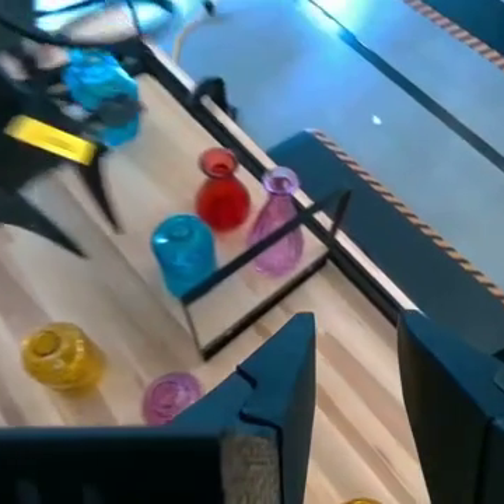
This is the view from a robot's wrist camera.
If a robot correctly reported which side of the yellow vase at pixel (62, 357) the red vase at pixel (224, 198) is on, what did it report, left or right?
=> right
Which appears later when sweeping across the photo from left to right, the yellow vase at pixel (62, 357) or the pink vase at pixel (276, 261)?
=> the pink vase
